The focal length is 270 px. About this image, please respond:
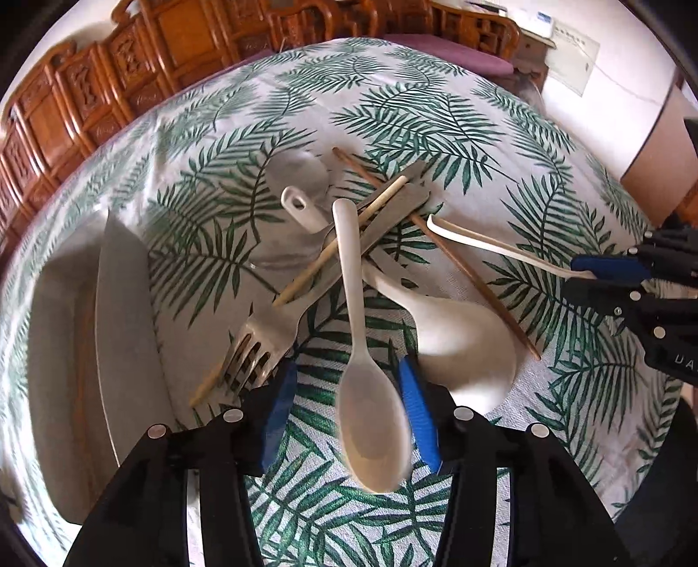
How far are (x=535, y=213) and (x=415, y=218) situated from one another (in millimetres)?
102

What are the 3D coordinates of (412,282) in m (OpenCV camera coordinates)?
(0.035, -0.008, 0.144)

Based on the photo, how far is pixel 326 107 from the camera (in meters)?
0.233

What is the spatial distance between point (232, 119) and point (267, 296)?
24.5 centimetres

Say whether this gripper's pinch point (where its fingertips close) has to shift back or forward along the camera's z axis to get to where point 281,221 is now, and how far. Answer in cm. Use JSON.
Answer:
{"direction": "forward", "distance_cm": 3.7}

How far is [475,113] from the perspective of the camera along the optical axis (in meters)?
0.225

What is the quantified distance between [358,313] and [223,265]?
0.093m

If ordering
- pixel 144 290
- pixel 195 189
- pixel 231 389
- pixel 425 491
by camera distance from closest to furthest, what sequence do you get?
pixel 425 491
pixel 231 389
pixel 144 290
pixel 195 189

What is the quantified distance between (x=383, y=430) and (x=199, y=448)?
76mm

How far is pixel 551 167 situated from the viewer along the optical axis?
7.35 inches

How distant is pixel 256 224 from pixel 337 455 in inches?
5.81

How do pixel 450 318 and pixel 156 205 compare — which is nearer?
pixel 450 318

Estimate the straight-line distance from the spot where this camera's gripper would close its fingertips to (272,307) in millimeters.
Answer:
49

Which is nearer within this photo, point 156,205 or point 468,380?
point 468,380

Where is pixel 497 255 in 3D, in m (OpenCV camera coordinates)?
(0.093, -0.026, 0.149)

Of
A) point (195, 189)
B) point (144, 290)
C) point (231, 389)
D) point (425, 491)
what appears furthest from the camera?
point (195, 189)

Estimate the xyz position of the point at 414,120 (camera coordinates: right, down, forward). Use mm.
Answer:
(64, -172, 215)

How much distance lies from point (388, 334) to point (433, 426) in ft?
0.213

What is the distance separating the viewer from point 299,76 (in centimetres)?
28.7

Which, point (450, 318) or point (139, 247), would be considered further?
point (139, 247)

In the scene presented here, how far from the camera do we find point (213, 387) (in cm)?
12.6

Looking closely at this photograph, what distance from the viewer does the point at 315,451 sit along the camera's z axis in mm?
112

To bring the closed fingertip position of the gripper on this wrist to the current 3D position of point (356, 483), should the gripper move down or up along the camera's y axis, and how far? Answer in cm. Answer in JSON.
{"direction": "down", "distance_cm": 5.3}

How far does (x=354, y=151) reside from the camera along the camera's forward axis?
195mm

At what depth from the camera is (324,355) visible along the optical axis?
0.131m

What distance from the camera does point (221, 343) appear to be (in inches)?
5.36

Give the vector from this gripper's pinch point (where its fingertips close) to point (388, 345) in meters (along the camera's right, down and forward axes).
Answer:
(0.020, -0.010, 0.001)
